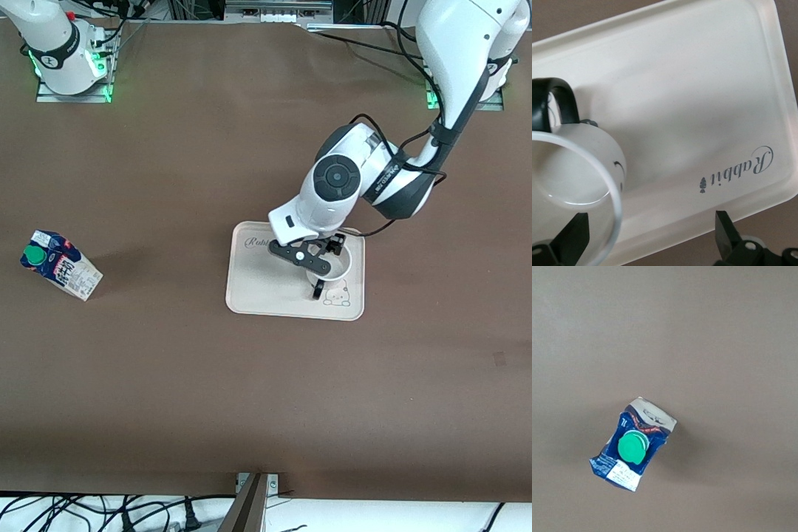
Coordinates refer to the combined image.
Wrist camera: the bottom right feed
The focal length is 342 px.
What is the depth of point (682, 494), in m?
0.584
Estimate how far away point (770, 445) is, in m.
0.568
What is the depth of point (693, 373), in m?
0.550
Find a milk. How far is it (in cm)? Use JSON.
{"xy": [633, 447], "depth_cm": 37.0}
